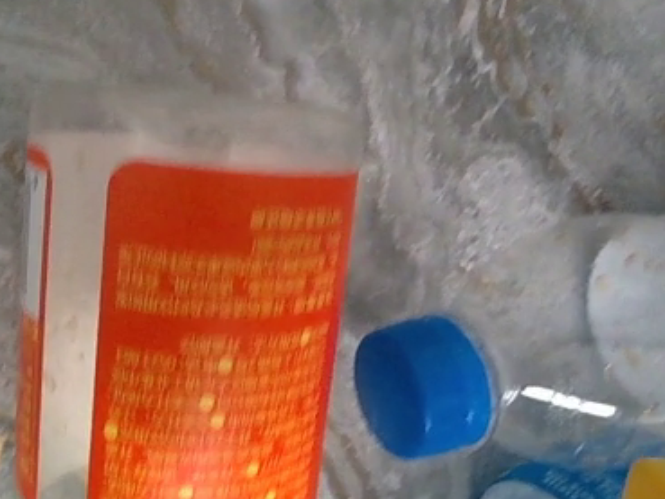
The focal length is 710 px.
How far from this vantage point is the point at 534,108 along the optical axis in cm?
21.2

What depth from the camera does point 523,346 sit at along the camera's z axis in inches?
6.44

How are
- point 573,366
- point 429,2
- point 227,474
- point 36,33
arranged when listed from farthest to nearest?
point 429,2 → point 573,366 → point 36,33 → point 227,474

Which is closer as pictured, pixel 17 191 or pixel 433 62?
pixel 17 191

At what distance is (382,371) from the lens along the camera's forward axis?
6.21 inches

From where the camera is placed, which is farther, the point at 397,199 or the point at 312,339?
the point at 397,199

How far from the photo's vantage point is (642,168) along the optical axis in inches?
9.38

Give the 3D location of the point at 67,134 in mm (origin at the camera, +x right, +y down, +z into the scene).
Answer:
(-38, -17, 99)

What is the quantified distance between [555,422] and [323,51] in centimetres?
10.4

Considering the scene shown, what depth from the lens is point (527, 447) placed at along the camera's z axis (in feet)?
0.572

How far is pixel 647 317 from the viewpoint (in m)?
0.172

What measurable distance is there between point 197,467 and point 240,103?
0.090m

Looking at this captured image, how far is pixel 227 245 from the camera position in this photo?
0.329 ft

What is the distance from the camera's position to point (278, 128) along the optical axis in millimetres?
172

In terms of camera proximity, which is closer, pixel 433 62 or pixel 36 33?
pixel 36 33

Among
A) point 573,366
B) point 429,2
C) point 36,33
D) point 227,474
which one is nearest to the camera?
point 227,474

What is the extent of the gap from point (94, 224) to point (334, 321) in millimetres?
44

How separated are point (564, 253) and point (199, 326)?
0.109 m

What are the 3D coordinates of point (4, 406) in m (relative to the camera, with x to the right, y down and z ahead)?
(-0.072, 0.034, 0.148)

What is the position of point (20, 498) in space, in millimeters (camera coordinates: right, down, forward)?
(-54, 43, 118)

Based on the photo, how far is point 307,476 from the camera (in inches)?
4.88

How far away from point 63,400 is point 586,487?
0.454ft

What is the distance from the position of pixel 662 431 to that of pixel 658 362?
0.065ft
